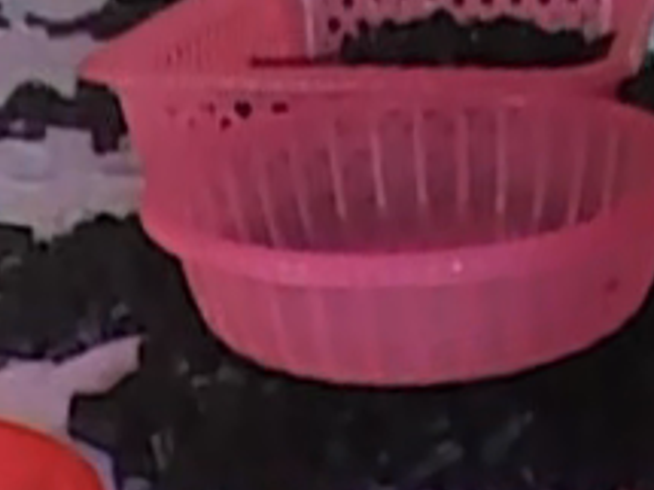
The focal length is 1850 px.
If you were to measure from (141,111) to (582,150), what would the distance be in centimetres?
17.2

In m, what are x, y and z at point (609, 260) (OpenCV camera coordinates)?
(0.080, 0.004, 0.525)

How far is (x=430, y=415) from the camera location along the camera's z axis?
52.7 cm

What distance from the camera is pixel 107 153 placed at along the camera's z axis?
89.2 centimetres

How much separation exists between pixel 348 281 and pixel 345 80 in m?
0.161

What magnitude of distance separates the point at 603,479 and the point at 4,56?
803 mm

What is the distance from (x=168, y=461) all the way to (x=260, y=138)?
186 millimetres

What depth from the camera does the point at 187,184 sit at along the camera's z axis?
2.317 feet

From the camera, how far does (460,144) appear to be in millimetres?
656

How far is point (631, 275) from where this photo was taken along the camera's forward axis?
53.6cm

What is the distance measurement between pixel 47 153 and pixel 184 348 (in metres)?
0.334

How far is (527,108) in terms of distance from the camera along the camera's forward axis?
0.632 m

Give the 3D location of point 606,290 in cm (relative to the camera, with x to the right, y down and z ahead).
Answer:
(8.0, 1.3, 53.0)

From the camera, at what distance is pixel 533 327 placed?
1.714 feet

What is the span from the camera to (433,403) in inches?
20.72

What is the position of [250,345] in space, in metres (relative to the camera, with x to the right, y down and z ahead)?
(-0.022, 0.029, 0.541)

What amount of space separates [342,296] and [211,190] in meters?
0.206

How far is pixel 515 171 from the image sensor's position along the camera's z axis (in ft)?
2.088
